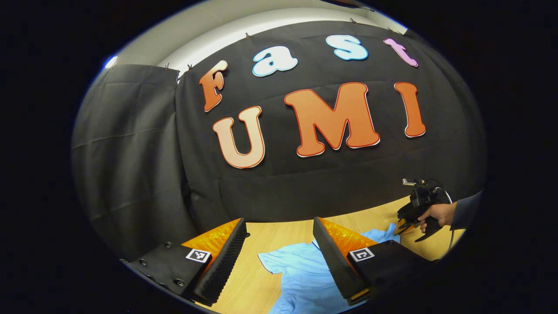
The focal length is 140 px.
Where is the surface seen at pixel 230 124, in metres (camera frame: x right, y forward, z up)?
(-0.246, 0.670, 0.210)

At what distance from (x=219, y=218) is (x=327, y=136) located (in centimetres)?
82.3

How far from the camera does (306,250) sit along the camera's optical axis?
16.51 inches

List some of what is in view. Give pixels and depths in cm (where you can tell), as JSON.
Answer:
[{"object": "table", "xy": [261, 237], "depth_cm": 58.1}, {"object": "shirt", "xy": [301, 274]}]

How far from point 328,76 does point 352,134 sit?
32.1 centimetres

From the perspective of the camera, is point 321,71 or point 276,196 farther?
point 276,196

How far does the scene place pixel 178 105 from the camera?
740mm

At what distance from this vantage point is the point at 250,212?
0.747 meters

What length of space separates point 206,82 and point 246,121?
0.513 meters

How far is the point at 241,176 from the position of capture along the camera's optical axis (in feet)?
2.301

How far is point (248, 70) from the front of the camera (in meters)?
0.610

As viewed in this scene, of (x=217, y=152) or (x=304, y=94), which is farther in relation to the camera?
(x=217, y=152)

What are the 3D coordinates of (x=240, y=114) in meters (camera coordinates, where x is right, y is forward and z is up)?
(-0.186, 0.639, 0.255)

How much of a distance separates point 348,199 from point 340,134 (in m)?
0.365

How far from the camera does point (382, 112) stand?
0.449 metres

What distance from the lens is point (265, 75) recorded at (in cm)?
58.0

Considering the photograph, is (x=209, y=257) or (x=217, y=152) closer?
(x=209, y=257)

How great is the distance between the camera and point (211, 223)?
2.459 ft
